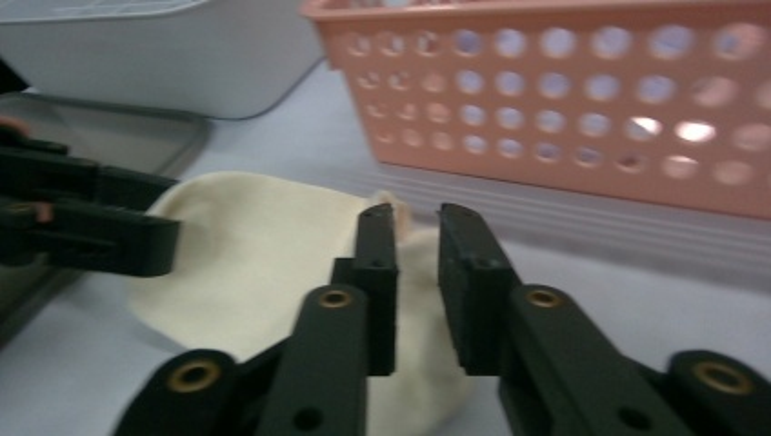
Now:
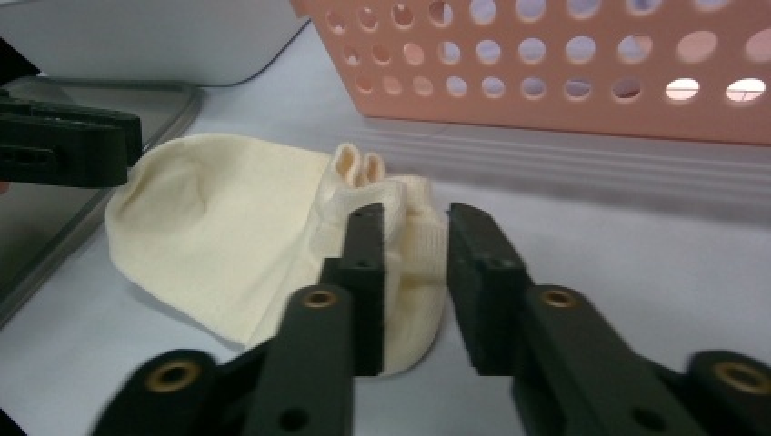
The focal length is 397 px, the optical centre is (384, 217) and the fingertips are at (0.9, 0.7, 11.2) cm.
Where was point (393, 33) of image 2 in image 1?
[419, 93]
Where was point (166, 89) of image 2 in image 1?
[172, 119]
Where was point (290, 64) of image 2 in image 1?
[301, 104]
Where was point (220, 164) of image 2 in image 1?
[235, 202]
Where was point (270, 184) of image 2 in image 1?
[289, 224]
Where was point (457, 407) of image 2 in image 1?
out of view
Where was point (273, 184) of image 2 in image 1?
[293, 224]
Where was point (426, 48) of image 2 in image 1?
[449, 108]
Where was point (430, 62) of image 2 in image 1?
[451, 121]
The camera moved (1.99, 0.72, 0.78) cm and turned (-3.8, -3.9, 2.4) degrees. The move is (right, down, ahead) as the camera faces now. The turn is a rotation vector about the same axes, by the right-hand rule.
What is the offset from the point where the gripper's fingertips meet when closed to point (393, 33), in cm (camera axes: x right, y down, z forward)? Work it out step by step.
Match in image 1: (419, 93)
Lens distortion: small
With the camera's turn undone = (419, 93) rotated by (3.8, 3.9, -2.4) degrees = (442, 60)
Parallax in x = 442 - 393 = 49 px
Pixels from centre = 442 - 384 = 58 px
Depth = (focal length * move right - pixels from centre * move ahead) / parallax = (397 * 1.99 - 58 * 0.78) / 49 = (790.03 - 45.24) / 49 = 744.79 / 49 = 15.2 cm
Right of the camera = (x - centre x) * depth / focal length = (393 - 384) * 15.2 / 397 = 0.3 cm
Down from the camera = (y - centre y) * depth / focal length = (33 - 217) * 15.2 / 397 = -7.0 cm
Offset = (right, down, depth) - fingertips = (0.3, -7.0, 15.2) - (0.9, 0.7, 11.2) = (-0.6, -7.7, 4.0) cm
Would closing now pinch that exact spot? no
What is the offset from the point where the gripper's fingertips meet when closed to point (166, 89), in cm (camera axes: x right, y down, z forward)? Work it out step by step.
Match in image 1: (172, 119)
Lens distortion: small
With the camera's turn undone = (172, 119) rotated by (3.8, 3.9, -2.4) degrees = (198, 103)
Parallax in x = 198 - 166 = 32 px
Pixels from centre = 198 - 384 = -186 px
Depth = (focal length * move right - pixels from centre * move ahead) / parallax = (397 * 1.99 - (-186) * 0.78) / 32 = (790.03 - (-145.08)) / 32 = 935.11 / 32 = 29.2 cm
Right of the camera ≈ -16.2 cm
Down from the camera ≈ -9.5 cm
Offset = (right, down, depth) - fingertips = (-16.2, -9.5, 29.2) - (0.9, 0.7, 11.2) = (-17.1, -10.2, 18.0) cm
Would closing now pinch that exact spot? no
